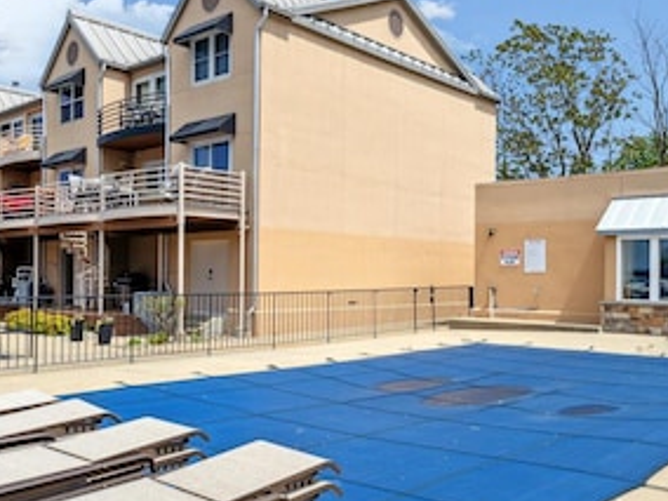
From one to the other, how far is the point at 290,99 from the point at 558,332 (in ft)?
31.3

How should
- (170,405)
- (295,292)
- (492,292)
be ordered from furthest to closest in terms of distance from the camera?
(492,292) > (295,292) > (170,405)

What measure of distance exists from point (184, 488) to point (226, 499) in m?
0.31

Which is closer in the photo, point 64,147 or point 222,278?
point 222,278

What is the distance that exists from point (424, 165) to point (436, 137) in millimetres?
1251

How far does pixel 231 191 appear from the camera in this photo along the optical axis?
1788 cm

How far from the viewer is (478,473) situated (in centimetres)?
522

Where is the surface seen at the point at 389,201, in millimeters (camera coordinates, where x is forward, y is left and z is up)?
(21702, -1692, 1554)

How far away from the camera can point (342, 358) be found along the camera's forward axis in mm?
12123

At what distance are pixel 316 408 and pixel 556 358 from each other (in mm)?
6408

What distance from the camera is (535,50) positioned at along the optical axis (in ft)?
111

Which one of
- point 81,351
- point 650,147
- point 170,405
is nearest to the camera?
point 170,405

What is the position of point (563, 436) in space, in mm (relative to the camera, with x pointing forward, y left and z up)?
(6521, -2164, -1775)

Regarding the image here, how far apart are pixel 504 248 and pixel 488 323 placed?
346 cm

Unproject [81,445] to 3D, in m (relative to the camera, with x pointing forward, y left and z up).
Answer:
(3.96, 1.54, -1.18)

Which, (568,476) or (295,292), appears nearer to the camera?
(568,476)

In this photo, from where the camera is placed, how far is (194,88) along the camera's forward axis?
19.8 metres

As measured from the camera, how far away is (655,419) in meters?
7.36

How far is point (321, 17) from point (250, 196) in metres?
5.98

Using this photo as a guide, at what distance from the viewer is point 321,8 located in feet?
64.5

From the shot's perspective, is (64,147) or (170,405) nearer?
(170,405)

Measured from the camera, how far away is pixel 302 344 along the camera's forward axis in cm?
1459

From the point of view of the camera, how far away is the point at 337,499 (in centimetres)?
460
